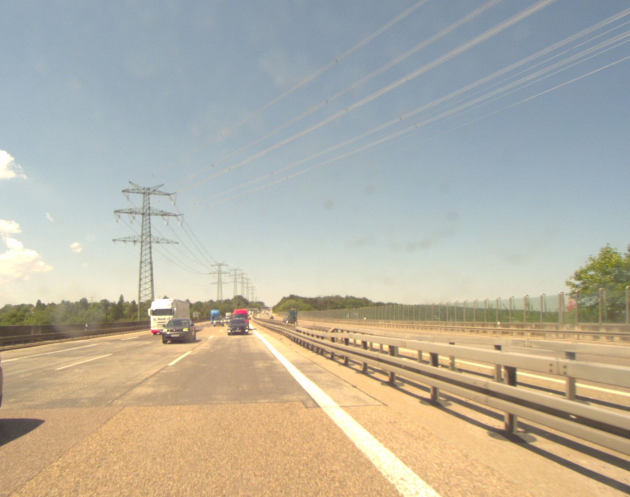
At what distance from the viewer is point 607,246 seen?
38287 mm

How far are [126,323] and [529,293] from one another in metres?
45.7

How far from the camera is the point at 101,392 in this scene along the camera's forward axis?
8.71m

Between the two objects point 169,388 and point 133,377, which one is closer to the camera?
point 169,388

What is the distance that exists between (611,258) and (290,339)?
26.8 meters

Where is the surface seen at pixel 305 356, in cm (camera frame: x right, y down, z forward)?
(-53, 442, 1696)

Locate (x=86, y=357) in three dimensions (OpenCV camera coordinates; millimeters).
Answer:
(-10630, 4904, 17334)

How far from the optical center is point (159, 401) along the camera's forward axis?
7749mm

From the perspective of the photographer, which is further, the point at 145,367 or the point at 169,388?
the point at 145,367

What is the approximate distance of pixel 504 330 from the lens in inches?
1634

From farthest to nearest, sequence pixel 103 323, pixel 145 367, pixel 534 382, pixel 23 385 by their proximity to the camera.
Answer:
pixel 103 323
pixel 145 367
pixel 23 385
pixel 534 382

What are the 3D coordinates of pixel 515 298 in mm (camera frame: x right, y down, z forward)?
(17608, 5032, 42397)

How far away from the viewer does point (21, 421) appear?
599 centimetres

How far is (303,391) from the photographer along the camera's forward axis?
890 centimetres

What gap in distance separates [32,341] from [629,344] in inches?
1548

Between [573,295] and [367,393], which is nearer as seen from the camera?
[367,393]

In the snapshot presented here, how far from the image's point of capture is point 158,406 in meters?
7.18

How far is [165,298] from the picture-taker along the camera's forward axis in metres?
43.6

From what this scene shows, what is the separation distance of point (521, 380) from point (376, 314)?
77469 mm

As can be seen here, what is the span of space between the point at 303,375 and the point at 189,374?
3409 mm

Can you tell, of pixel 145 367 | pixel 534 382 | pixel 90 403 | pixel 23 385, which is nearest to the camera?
pixel 534 382

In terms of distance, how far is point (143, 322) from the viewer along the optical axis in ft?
203

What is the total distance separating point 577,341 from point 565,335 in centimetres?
318
